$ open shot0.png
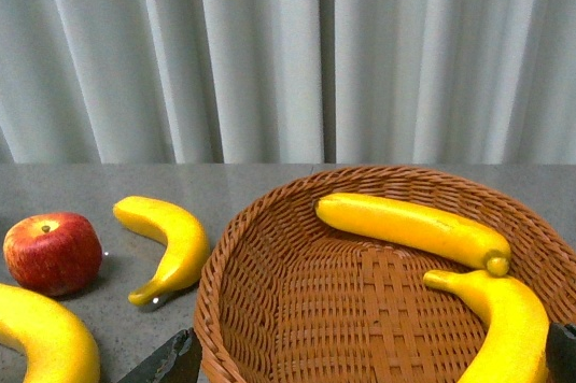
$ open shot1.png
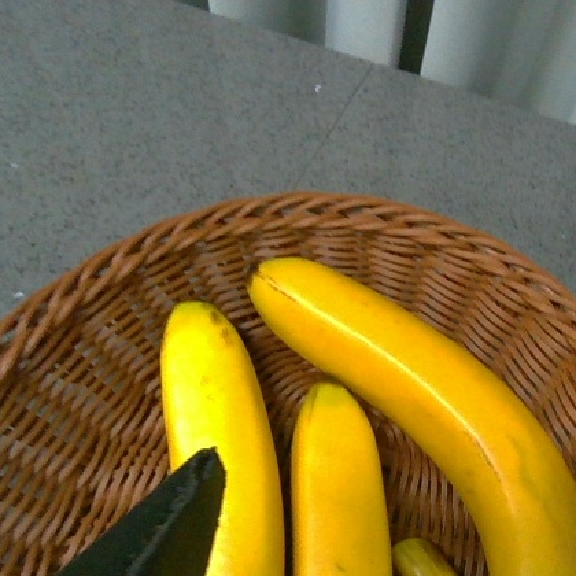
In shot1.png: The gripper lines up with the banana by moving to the right.
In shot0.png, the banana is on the left.
